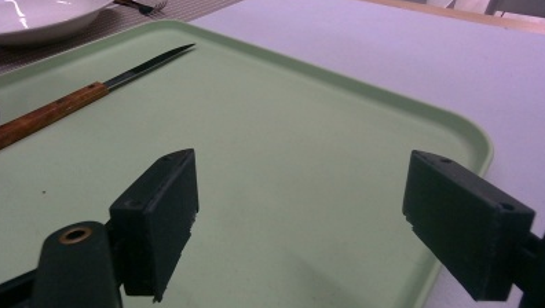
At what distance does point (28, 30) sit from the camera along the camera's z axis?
306mm

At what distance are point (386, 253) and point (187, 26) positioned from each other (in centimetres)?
32.3

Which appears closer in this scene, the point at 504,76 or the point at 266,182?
the point at 266,182

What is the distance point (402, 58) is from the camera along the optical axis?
0.982 feet

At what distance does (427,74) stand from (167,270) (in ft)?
0.93

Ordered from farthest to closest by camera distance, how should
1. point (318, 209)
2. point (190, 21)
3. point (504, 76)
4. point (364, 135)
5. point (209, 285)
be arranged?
point (190, 21) > point (504, 76) > point (364, 135) > point (318, 209) > point (209, 285)

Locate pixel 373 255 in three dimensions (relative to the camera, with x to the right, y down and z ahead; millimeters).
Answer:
(51, 52, 152)

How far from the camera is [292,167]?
19.6cm

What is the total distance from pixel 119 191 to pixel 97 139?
0.203 ft

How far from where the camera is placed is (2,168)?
0.20 metres

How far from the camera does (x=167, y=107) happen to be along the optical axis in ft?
0.81

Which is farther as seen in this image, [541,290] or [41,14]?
[41,14]

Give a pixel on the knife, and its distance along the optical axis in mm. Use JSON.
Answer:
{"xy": [86, 98], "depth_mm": 252}

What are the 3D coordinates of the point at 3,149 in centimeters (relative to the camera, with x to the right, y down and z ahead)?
(-19.8, -0.4, 22.0)

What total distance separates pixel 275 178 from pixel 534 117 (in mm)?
206

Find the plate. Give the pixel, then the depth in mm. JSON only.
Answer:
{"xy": [44, 13], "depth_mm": 416}

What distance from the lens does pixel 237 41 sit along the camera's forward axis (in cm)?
30.9

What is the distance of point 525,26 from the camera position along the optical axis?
0.37 m

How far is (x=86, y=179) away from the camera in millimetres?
194
